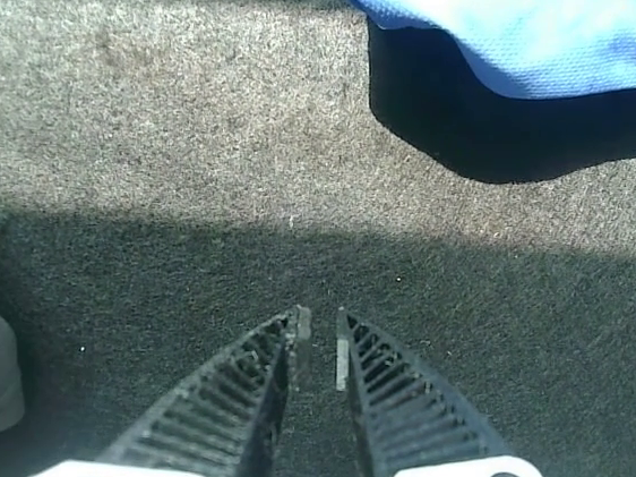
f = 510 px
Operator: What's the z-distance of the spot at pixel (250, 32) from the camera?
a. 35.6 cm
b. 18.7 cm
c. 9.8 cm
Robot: b
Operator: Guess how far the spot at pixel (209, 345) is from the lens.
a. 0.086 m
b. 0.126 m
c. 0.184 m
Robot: c
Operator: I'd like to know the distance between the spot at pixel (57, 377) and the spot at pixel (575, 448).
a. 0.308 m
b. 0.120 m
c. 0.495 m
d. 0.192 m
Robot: d
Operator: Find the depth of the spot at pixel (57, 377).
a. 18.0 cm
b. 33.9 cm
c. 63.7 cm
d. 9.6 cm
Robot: a
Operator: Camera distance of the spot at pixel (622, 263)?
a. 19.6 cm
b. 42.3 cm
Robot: a
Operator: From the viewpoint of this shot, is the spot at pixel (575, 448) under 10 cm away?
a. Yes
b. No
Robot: b
